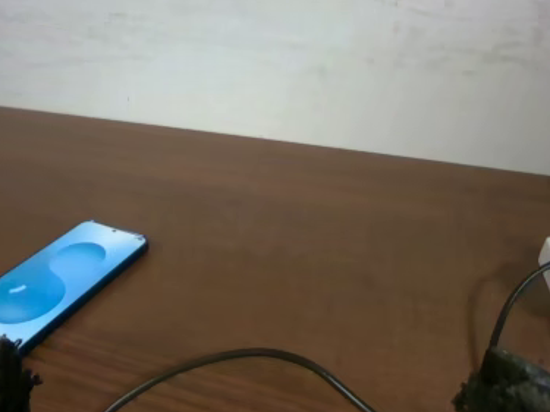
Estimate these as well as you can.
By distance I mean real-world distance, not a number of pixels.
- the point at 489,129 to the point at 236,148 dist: 0.308 metres
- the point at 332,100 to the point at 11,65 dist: 0.467 metres
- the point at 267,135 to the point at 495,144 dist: 0.282 metres
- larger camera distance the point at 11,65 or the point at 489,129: the point at 11,65
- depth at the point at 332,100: 0.598 metres
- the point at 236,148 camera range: 0.612 metres
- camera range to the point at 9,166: 0.537 metres
